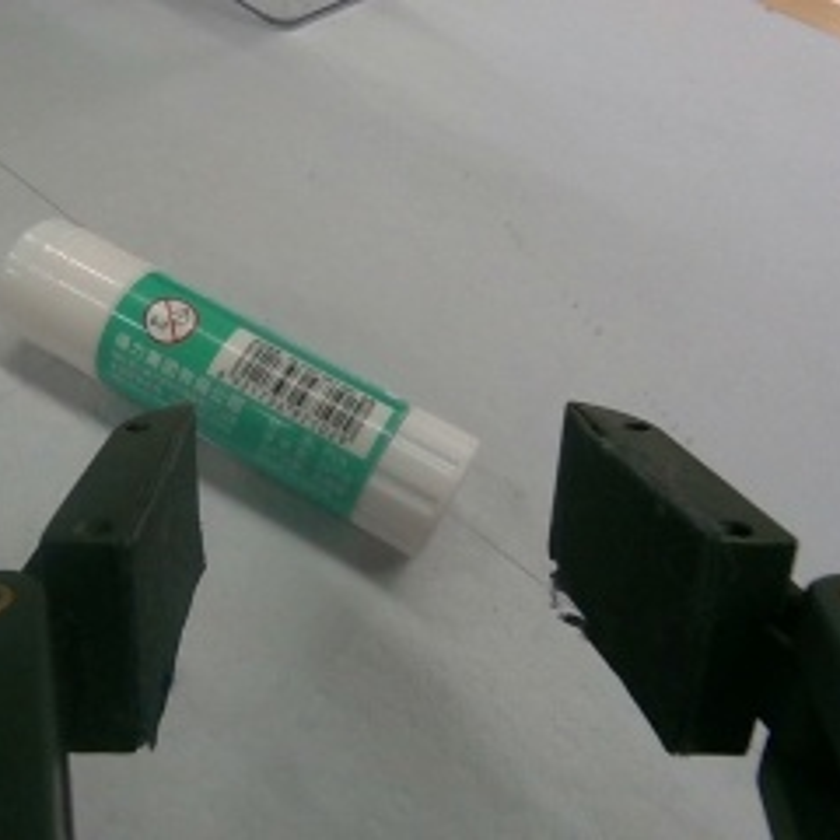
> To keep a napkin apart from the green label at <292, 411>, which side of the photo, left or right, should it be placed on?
right
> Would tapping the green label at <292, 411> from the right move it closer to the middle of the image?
no
